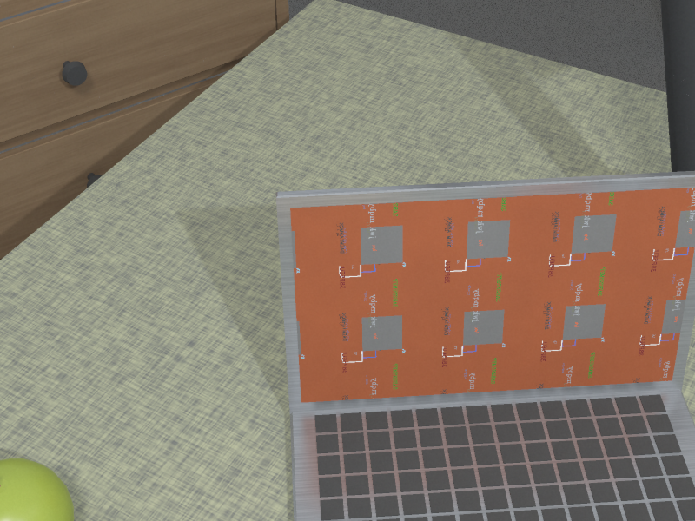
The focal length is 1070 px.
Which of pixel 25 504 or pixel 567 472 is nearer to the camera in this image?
pixel 25 504

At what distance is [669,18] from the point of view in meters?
0.776

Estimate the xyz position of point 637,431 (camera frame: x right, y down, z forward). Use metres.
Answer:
(0.213, 0.126, 0.785)

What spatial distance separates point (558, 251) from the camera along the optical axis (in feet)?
2.444

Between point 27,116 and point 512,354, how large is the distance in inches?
26.73

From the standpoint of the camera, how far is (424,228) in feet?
2.390

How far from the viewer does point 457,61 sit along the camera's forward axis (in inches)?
46.76

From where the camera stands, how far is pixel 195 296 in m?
0.913

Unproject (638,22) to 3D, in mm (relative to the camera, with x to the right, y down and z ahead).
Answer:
(728, -596, 2664)

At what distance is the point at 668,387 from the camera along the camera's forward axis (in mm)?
815

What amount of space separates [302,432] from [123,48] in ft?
2.024

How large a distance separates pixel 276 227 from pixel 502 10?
1.892m

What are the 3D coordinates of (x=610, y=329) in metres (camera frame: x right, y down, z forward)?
(0.193, 0.051, 0.783)

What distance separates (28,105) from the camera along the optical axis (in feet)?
3.929

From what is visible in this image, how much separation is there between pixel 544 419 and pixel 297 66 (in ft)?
1.804

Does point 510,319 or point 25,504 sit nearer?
point 25,504

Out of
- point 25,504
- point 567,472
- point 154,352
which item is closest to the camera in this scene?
point 25,504

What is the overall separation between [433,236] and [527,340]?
0.117 m

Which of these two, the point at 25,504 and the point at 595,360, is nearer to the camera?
the point at 25,504

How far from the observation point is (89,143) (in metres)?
1.274

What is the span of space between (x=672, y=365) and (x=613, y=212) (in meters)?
0.147

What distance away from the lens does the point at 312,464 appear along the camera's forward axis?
0.767 metres

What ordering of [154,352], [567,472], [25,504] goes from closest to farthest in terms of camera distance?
[25,504] < [567,472] < [154,352]
